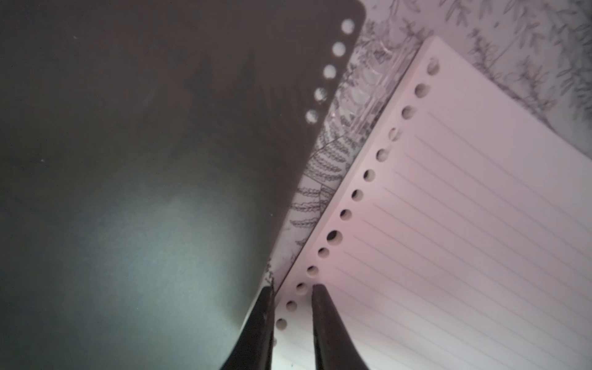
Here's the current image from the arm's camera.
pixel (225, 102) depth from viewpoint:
8.5 centimeters.
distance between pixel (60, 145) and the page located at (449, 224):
16.3 centimeters.
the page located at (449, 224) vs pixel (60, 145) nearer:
Pixel (60, 145).
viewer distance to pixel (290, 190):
9.4 centimeters.
